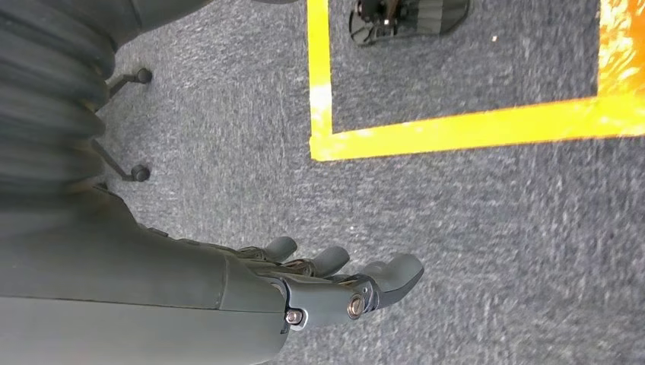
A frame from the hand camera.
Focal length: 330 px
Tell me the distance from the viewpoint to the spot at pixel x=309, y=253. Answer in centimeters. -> 87.6
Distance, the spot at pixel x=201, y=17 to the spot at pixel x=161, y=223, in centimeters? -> 75.6
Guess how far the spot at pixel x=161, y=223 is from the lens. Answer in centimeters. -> 125.6
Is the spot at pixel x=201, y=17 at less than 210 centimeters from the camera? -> Yep.
